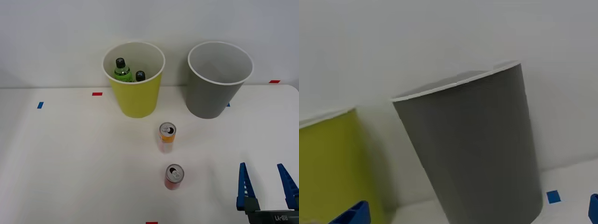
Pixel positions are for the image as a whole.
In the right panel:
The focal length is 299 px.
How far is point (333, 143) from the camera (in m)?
0.439
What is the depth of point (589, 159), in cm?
58.3
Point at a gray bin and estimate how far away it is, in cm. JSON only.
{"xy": [472, 151], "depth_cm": 38.1}
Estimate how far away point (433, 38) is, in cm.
53.0
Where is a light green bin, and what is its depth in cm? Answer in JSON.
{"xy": [333, 172], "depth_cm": 44.1}
